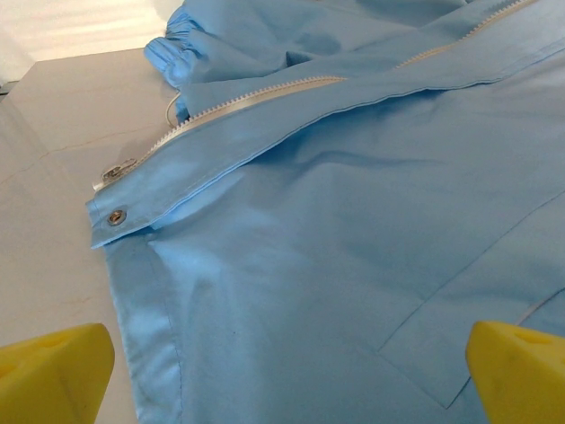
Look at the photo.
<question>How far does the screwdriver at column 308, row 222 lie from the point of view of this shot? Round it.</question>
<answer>not found</answer>
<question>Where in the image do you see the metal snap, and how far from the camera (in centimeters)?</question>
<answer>column 115, row 216, 21 cm</answer>
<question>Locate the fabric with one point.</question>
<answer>column 336, row 263</answer>
